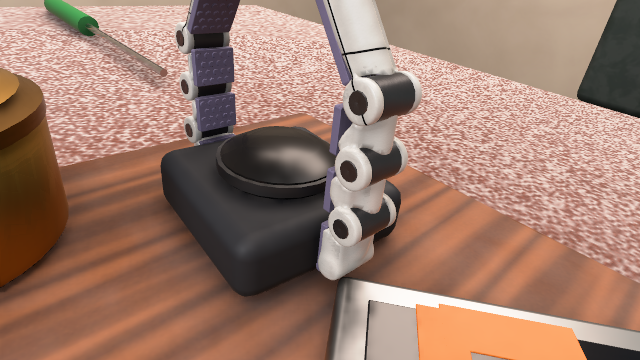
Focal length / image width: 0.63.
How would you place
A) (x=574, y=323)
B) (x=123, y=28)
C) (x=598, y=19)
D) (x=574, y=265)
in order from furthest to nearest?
(x=598, y=19) → (x=123, y=28) → (x=574, y=265) → (x=574, y=323)

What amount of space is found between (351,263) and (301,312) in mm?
27

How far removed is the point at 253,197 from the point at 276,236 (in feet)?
0.08

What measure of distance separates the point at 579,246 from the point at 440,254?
0.10 metres

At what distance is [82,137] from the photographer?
11.67 inches

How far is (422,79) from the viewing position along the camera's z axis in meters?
0.53

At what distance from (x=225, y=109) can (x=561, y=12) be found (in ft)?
7.90

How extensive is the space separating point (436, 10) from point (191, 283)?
2.77 metres

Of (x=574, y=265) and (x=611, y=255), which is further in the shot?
(x=611, y=255)

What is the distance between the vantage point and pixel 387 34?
113.97 inches

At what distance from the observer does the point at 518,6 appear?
2219mm

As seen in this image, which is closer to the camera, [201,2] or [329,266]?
[329,266]

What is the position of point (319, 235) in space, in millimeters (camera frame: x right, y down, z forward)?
(0, 23, 165)

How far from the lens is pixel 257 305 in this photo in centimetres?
16.0

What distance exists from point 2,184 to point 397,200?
156 millimetres

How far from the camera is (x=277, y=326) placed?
0.499 feet

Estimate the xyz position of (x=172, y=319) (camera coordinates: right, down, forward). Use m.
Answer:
(-0.055, 0.052, 0.150)

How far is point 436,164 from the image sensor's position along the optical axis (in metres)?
0.32

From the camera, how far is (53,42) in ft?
1.66

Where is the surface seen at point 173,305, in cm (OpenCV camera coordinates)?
(-5.6, 4.8, 15.6)

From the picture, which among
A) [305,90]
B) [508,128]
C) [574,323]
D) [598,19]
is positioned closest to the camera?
[574,323]

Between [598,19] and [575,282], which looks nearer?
[575,282]

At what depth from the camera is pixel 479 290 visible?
0.18m
